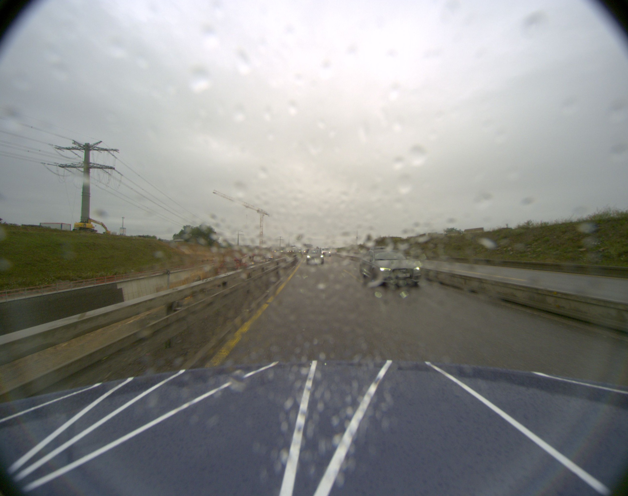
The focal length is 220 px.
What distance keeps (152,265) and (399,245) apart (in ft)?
206

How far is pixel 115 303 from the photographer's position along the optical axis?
4213 centimetres

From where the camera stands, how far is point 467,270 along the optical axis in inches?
554

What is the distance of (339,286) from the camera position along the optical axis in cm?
931

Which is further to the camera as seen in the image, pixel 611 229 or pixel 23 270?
pixel 23 270

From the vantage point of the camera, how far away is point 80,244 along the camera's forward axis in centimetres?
4792

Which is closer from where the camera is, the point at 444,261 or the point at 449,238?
the point at 444,261

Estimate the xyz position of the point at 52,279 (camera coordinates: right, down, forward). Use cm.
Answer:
(-4231, 459, 3546)

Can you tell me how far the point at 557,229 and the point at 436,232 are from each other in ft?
91.6

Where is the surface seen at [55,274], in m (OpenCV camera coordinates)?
(-43.56, 4.02, 36.99)

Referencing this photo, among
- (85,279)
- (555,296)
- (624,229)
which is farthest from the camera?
(85,279)

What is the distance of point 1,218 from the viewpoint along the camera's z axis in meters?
43.2

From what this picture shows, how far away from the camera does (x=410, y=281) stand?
29.2ft

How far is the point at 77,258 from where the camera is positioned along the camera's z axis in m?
43.8

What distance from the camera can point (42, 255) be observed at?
38.9 m

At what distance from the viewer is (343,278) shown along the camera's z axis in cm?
1180

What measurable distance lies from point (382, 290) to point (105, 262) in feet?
204

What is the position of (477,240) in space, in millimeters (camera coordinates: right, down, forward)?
(22032, -1366, 29903)

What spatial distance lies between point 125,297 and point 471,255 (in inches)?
2396

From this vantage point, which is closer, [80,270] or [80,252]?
[80,270]

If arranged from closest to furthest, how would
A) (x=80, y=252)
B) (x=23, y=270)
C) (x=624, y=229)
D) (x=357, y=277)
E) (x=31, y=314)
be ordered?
1. (x=357, y=277)
2. (x=624, y=229)
3. (x=31, y=314)
4. (x=23, y=270)
5. (x=80, y=252)

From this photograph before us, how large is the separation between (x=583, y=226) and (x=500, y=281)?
17.7 metres

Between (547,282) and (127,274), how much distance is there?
2378 inches
